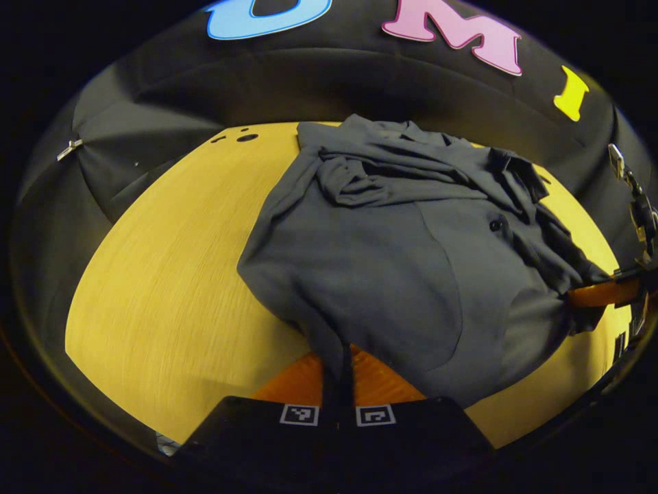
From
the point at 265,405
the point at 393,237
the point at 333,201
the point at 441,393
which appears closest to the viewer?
the point at 265,405

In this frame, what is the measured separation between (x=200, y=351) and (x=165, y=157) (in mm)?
672

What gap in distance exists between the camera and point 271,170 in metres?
0.318

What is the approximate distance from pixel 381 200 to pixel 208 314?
0.228m

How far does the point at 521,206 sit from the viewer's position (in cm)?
22.2

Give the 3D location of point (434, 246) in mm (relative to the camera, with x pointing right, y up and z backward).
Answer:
(106, 1, -203)

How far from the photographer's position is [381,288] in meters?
0.174

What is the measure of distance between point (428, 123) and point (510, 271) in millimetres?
492

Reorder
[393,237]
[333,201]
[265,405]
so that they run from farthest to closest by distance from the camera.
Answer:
[333,201] > [393,237] > [265,405]

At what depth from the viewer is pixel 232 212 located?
251 millimetres

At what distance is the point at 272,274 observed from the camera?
0.615ft

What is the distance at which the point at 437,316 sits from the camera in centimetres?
15.4

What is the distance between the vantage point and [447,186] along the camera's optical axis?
268 millimetres

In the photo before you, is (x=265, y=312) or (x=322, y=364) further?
(x=265, y=312)

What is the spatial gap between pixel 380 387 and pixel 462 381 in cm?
8.7

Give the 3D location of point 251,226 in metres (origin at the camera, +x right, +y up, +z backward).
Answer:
(-0.087, 0.027, -0.235)

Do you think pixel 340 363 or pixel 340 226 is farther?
pixel 340 226

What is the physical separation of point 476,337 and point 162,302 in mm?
292

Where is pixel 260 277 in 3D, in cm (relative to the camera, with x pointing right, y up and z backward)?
(-6.0, -3.0, -18.6)

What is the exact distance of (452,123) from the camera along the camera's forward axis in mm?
425

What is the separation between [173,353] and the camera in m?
0.134

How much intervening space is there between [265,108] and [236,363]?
2.018ft
